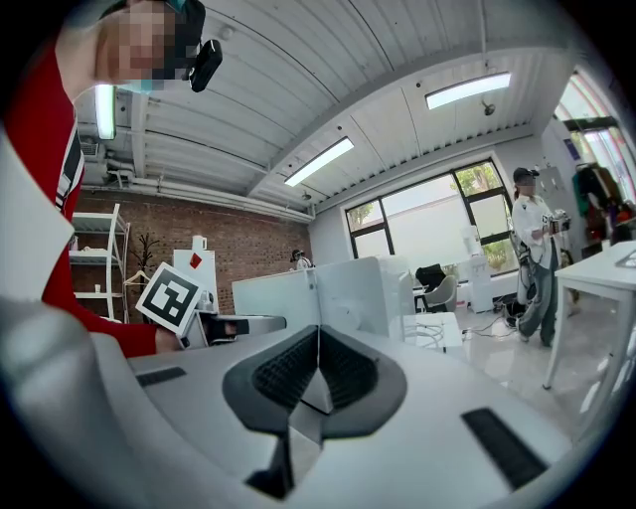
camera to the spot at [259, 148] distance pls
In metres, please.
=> 1.86
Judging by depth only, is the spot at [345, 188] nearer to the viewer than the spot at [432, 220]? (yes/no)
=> No
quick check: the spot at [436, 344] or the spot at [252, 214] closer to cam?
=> spot at [436, 344]
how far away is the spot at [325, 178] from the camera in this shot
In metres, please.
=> 2.84
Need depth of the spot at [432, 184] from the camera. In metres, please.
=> 2.46
